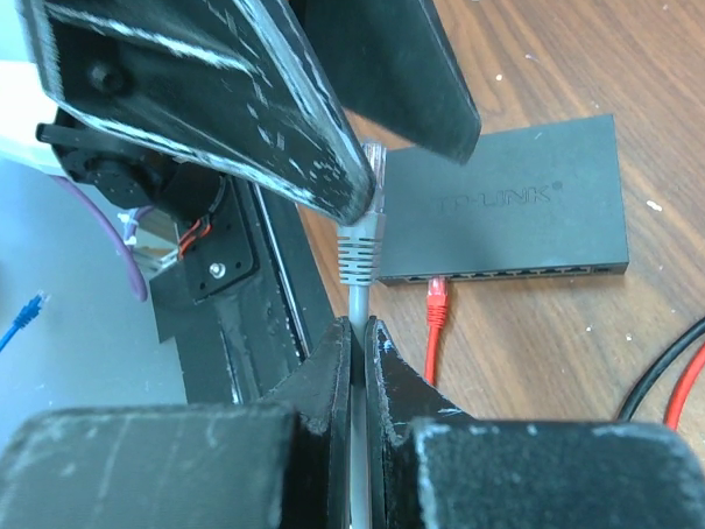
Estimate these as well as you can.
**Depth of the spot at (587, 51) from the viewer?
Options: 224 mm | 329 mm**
329 mm

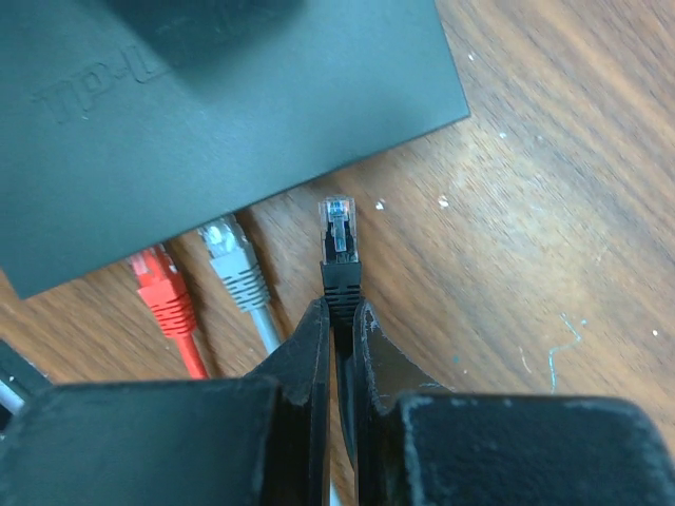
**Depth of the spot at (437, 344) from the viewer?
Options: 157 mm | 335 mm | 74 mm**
157 mm

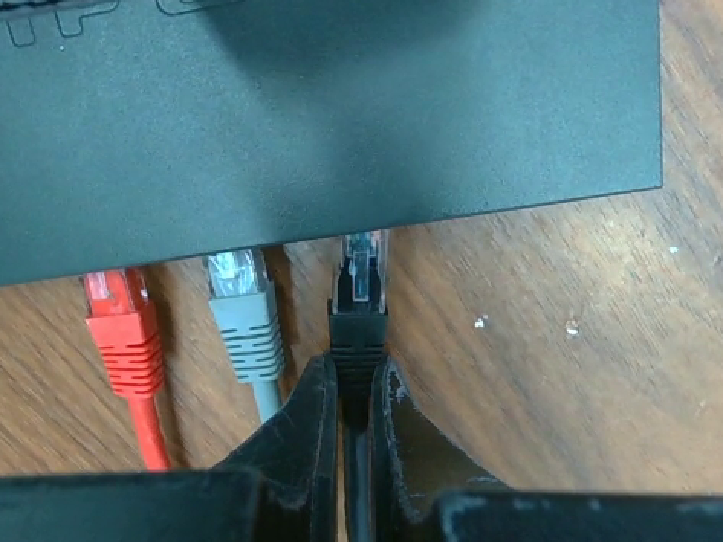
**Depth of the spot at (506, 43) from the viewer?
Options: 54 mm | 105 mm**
105 mm

